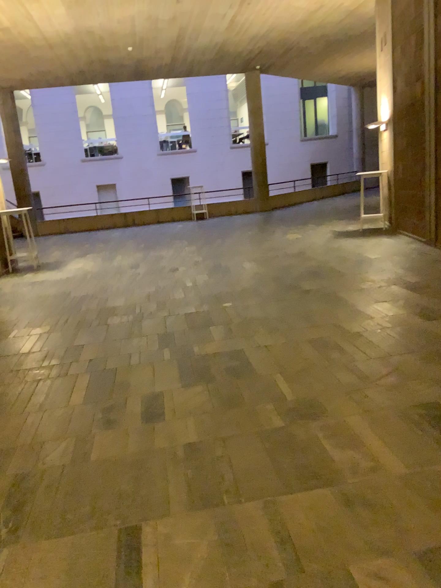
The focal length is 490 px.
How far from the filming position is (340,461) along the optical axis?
8.03 feet

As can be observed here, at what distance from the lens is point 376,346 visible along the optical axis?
3.87 meters

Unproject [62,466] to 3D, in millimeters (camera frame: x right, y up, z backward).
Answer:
(-856, -972, -2658)

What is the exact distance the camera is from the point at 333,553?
6.17 ft

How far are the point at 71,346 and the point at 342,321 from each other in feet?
8.37

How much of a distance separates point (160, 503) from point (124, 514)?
17 centimetres

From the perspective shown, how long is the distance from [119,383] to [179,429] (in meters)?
0.93

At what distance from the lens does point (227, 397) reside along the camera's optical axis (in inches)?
130

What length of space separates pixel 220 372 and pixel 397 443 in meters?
1.50

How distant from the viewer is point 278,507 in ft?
7.10

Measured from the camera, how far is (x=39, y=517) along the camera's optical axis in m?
2.27

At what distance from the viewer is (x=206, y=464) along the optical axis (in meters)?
2.55

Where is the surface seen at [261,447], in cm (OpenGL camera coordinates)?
(23, -87, -265)

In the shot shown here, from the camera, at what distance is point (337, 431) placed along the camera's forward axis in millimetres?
2721

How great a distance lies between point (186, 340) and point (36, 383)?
133cm

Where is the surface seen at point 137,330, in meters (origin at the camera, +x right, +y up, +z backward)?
(-0.82, -0.43, -4.90)

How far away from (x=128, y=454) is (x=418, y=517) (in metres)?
1.49

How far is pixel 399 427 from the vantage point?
8.87 feet
